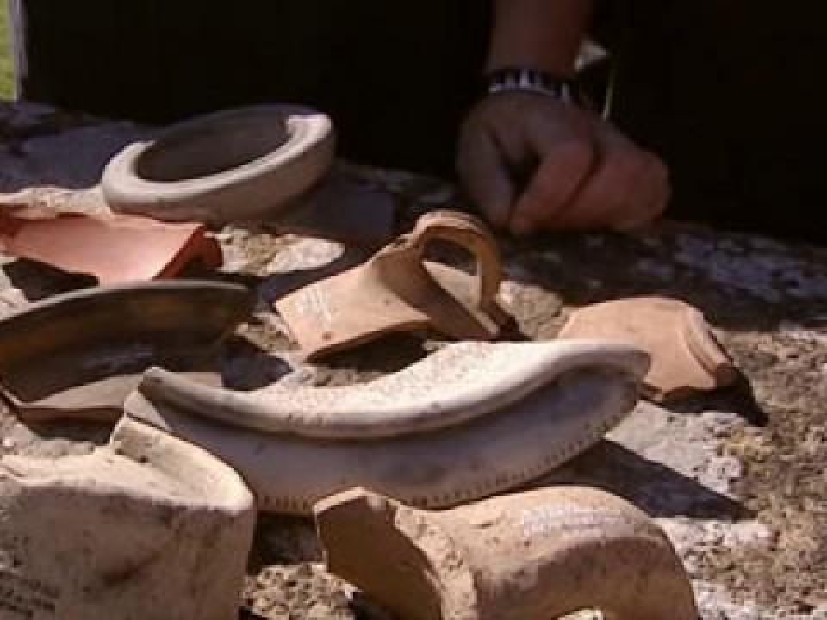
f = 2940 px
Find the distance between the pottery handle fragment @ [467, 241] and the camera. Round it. about 1.2 m
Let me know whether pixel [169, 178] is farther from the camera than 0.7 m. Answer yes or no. yes
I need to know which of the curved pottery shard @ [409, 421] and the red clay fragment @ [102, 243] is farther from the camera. the red clay fragment
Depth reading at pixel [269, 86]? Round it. about 1.6 m
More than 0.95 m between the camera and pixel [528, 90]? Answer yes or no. yes
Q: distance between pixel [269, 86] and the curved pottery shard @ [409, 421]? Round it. about 0.5 m
